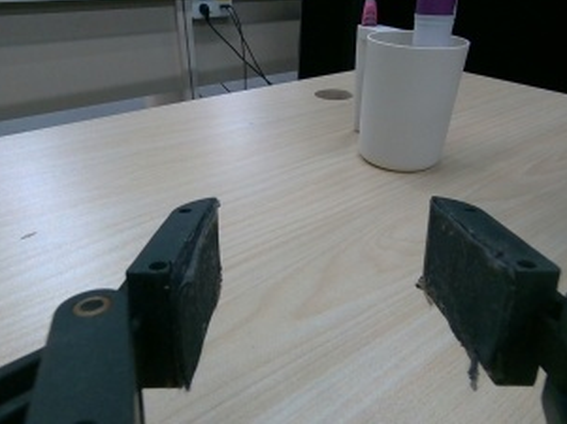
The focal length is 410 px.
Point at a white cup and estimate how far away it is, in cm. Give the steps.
Location: (413, 74)
Edge pixels: (402, 171), (417, 48)
Size in the image = sqrt((417 - 402)^2 + (171 - 48)^2) = 124 px
Physical size ≈ 9.3 cm
Distance = focal length * physical size / size in the image = 410 * 9.3 / 124 = 30.8 cm
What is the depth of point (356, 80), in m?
0.367
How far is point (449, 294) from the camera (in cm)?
9.1
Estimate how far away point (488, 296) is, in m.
0.075
